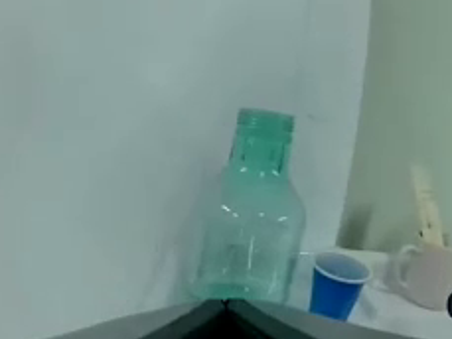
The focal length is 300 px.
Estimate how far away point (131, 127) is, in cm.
45.7
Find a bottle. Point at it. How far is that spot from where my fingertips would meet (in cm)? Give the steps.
Where the fingertips would meet: at (242, 292), depth ≈ 11.0 cm
Bottle: at (251, 211), depth ≈ 30.6 cm
Ahead = object depth - fingertip depth = 30.6 - 11.0 = 19.6 cm
Right of the fingertips ≈ 2.3 cm
Down from the fingertips ≈ 0.6 cm
Total distance = sqrt(ahead^2 + right^2 + down^2) = sqrt(19.6^2 + 2.3^2 + 0.6^2) = 19.7 cm
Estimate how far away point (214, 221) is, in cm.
31.3
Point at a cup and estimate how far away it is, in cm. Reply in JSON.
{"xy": [338, 286], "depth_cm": 31.9}
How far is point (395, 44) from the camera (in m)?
0.54
